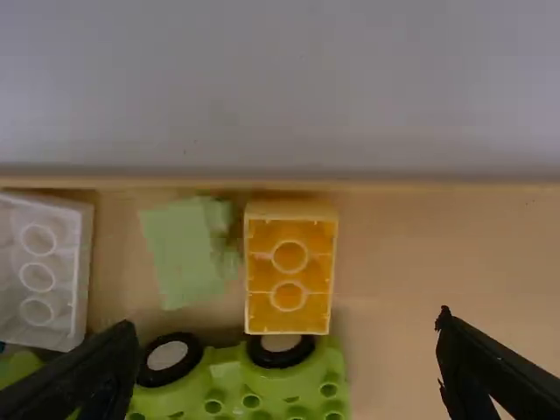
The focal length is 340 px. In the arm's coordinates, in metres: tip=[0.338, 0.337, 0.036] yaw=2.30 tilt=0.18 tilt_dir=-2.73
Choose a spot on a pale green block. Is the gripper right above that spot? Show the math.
Pale green block: pixel (185, 249)
Spot straight below the gripper: (283, 281)
Error right in the picture ≈ -0.037 m
Error up in the picture ≈ 0.011 m
Picture right, in the arm's axes = (cos(yaw), sin(yaw)) = (cos(2.30), sin(2.30)) = (-0.666, 0.746)
Picture up, in the arm's axes = (-sin(yaw), cos(yaw)) = (-0.746, -0.666)
Move = error right · picture right + error up · picture up = -0.037 · (-0.666, 0.746) + 0.011 · (-0.746, -0.666) = (0.016, -0.035) m
Goal = tip + move = (0.338, 0.337) + (0.016, -0.035) = (0.354, 0.302) m
Distance to move = √(0.016² + (-0.035)²) = 0.038 m
Lined up (within 0.02 m)? 0.038 ≥ 0.02, so no
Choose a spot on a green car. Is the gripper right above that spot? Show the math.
Green car: pixel (255, 388)
Spot straight below the gripper: (283, 281)
Error right in the picture ≈ -0.013 m
Error up in the picture ≈ -0.047 m
Picture right, in the arm's axes = (cos(yaw), sin(yaw)) = (cos(2.30), sin(2.30)) = (-0.666, 0.746)
Picture up, in the arm's axes = (-sin(yaw), cos(yaw)) = (-0.746, -0.666)
Move = error right · picture right + error up · picture up = -0.013 · (-0.666, 0.746) + (-0.047) · (-0.746, -0.666) = (0.044, 0.022) m
Goal = tip + move = (0.338, 0.337) + (0.044, 0.022) = (0.382, 0.359) m
Distance to move = √(0.044² + 0.022²) = 0.049 m
Lined up (within 0.02 m)? 0.049 ≥ 0.02, so no
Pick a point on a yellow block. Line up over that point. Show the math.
Yellow block: pixel (289, 267)
Spot straight below the gripper: (283, 281)
Error right in the picture ≈ 0.002 m
Error up in the picture ≈ 0.006 m
Picture right, in the arm's axes = (cos(yaw), sin(yaw)) = (cos(2.30), sin(2.30)) = (-0.666, 0.746)
Picture up, in the arm's axes = (-sin(yaw), cos(yaw)) = (-0.746, -0.666)
Move = error right · picture right + error up · picture up = 0.002 · (-0.666, 0.746) + 0.006 · (-0.746, -0.666) = (-0.006, -0.003) m
Goal = tip + move = (0.338, 0.337) + (-0.006, -0.003) = (0.332, 0.334) m
Distance to move = √((-0.006)² + (-0.003)²) = 0.007 m
Lined up already (within 0.02 m)? 0.007 < 0.02, so yes
